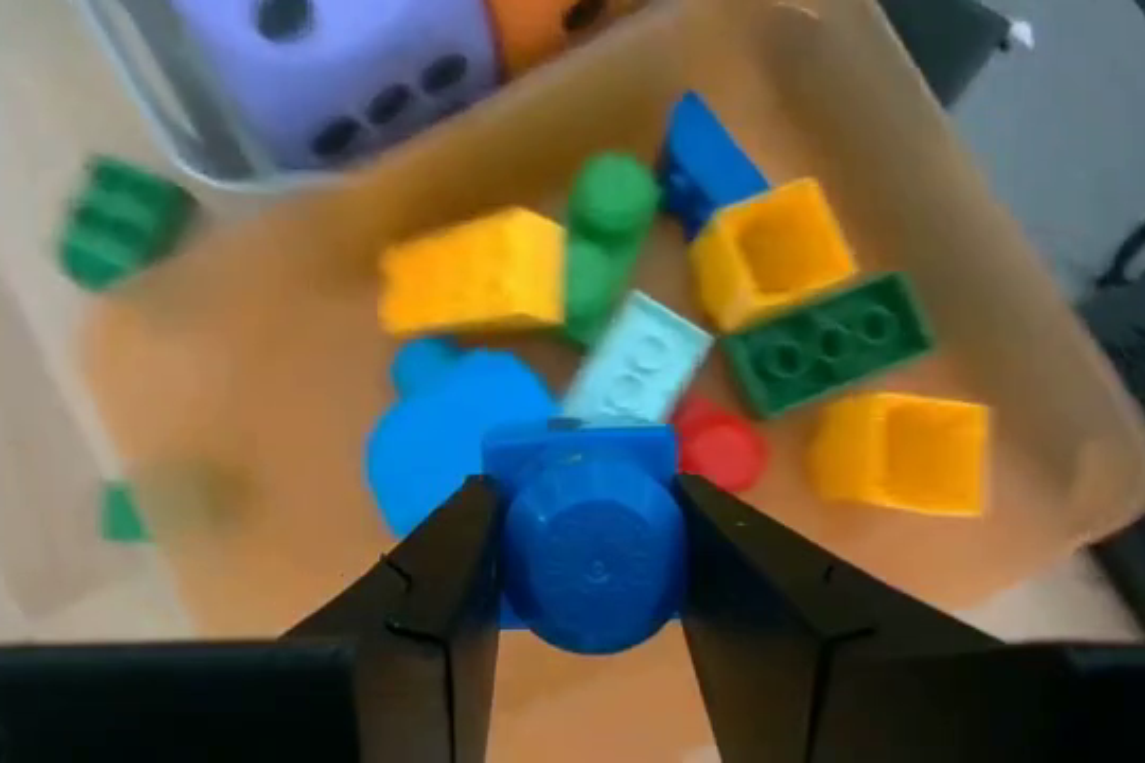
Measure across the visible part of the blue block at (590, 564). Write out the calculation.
Actual span ~ 3.4 cm
Edge pixels: (576, 424), (600, 654)
Apparent span = sqrt((600 - 576)**2 + (654 - 424)**2) = 231 px
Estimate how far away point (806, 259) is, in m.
0.20
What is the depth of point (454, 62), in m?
0.20
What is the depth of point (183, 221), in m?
0.26
